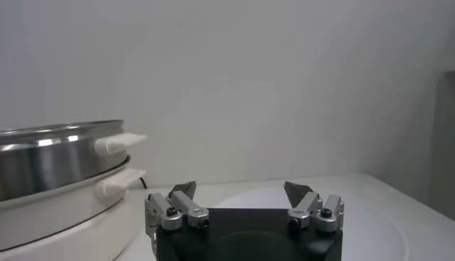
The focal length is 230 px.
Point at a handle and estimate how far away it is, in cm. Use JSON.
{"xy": [112, 144], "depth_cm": 34.2}
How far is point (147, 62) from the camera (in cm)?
66.2
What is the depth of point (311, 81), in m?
0.65
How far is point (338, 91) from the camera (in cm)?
64.6
